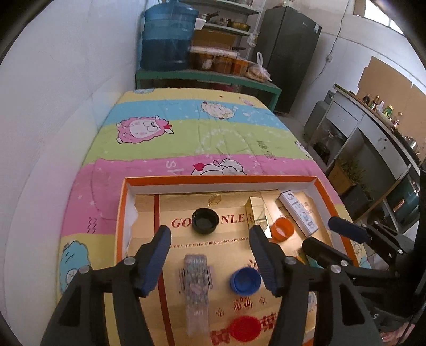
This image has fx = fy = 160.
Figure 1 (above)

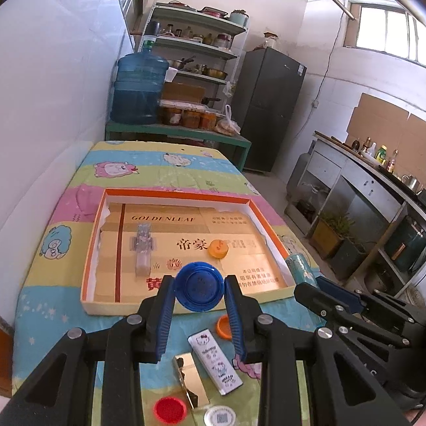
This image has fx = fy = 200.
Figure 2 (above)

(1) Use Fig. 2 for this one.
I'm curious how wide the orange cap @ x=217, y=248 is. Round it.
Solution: 3 cm.
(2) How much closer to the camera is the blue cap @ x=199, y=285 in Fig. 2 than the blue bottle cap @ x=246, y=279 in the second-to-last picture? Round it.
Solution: 2 cm.
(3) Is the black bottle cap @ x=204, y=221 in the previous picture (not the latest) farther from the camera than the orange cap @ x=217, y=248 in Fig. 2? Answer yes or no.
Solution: No.
